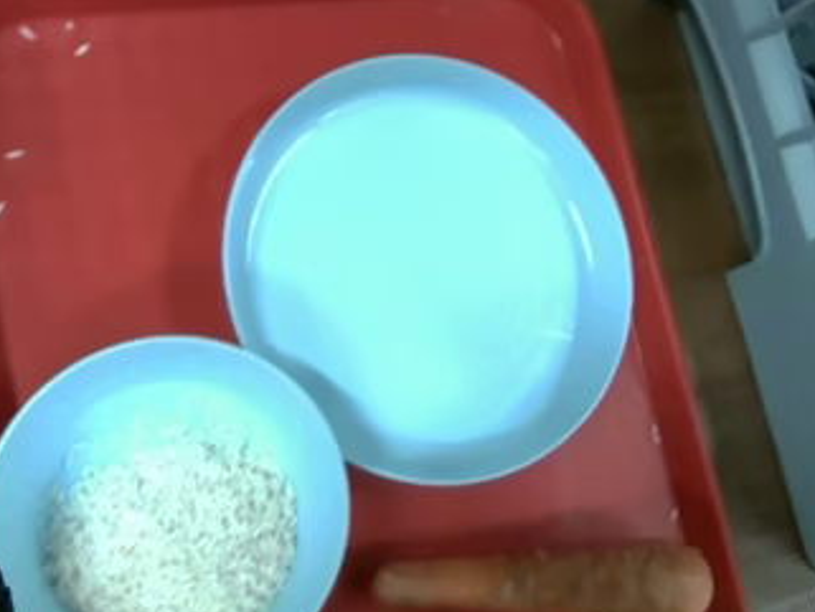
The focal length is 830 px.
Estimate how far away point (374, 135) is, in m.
0.37
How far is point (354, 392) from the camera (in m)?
0.34
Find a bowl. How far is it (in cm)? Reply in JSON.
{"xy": [161, 379], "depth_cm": 30.1}
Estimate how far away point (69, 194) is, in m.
0.32
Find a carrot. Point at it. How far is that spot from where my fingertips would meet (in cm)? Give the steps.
Where the fingertips would meet: at (411, 606), depth ≈ 9.5 cm
Carrot: at (641, 582), depth ≈ 34.0 cm
Ahead = object depth − fingertip depth = 34.0 − 9.5 = 24.5 cm
Right of the fingertips ≈ 9.3 cm
Down from the fingertips ≈ 7.7 cm
Total distance = √(ahead² + right² + down²) = √(24.5² + 9.3² + 7.7²) = 27.3 cm
